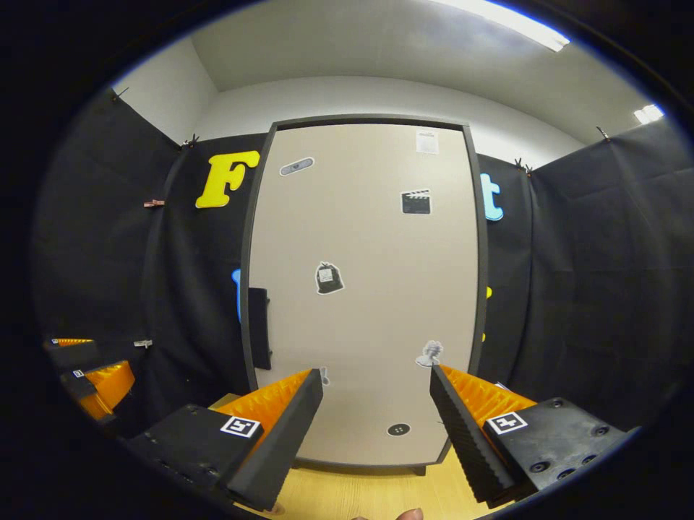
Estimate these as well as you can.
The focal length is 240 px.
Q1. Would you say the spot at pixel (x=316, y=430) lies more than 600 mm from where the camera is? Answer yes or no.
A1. no

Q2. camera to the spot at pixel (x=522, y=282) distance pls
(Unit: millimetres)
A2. 757 mm, roughly.

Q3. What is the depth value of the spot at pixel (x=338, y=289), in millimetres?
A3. I'd say 304 mm.

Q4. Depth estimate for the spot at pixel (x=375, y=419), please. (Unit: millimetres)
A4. Approximately 277 mm.

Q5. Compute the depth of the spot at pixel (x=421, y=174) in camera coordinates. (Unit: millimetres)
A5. Its depth is about 301 mm.

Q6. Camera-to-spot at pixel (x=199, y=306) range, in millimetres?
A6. The camera is 732 mm from the spot at pixel (x=199, y=306).

